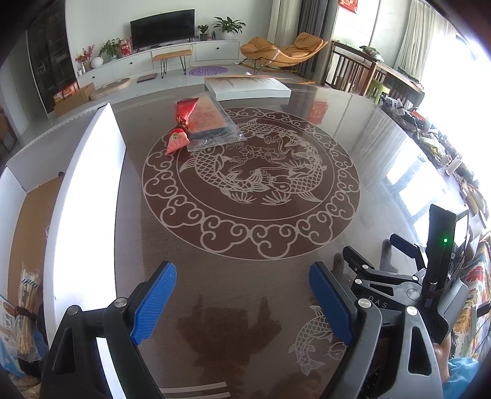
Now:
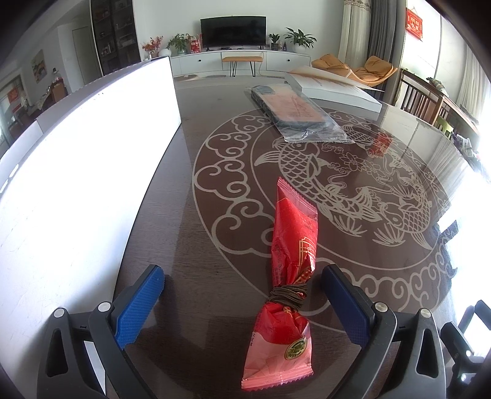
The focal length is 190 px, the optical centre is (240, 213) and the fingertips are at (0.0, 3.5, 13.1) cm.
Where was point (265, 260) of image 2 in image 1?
[191, 227]
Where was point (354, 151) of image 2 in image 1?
[253, 143]
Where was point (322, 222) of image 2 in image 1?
[224, 199]
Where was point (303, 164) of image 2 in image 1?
[211, 163]
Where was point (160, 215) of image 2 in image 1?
[128, 217]
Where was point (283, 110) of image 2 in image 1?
[194, 123]
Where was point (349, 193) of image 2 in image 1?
[244, 176]
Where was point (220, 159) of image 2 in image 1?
[158, 172]
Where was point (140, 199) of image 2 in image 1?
[114, 212]
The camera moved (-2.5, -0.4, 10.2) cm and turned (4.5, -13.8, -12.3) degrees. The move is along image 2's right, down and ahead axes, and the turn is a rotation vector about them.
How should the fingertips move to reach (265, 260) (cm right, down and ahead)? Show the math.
Match in image 1: (191, 227)
Lens distortion: too large to triangulate
Depth ~ 12.1 cm
Right of the camera = (x - centre x) * depth / focal length = (265 - 240) * 12.1 / 190 = 1.6 cm
Down from the camera = (y - centre y) * depth / focal length = (260 - 213) * 12.1 / 190 = 3.0 cm
From the fingertips = (right, down, depth) - fingertips = (1.6, 3.0, 12.1) - (0.0, 3.5, 13.1) = (1.6, -0.5, -1.0) cm
Is that point where the fingertips would close? yes
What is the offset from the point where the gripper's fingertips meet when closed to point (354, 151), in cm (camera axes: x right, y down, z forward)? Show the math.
Match in image 1: (253, 143)
Lens distortion: too large to triangulate
Depth ~ 19.5 cm
Right of the camera ~ 14.2 cm
Down from the camera ~ -7.6 cm
From the fingertips = (right, down, depth) - fingertips = (14.2, -7.6, 19.5) - (0.0, 3.5, 13.1) = (14.2, -11.1, 6.4) cm
Is that point where the fingertips would close? no
